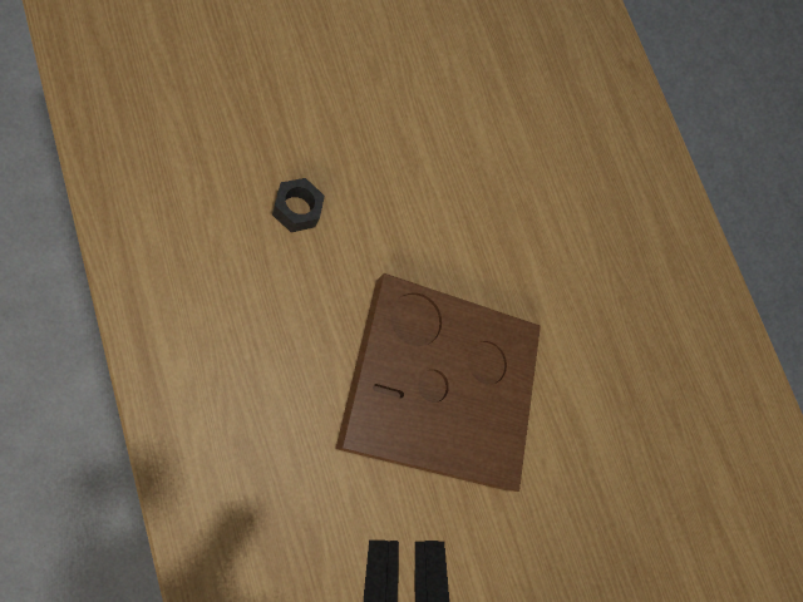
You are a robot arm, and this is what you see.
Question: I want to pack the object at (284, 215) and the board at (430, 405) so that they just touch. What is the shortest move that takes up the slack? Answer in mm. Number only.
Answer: 59

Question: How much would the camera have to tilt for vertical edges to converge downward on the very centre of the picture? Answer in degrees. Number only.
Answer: 25

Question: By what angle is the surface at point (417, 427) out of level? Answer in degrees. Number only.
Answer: 0

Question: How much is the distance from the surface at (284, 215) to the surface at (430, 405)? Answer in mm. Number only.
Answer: 167

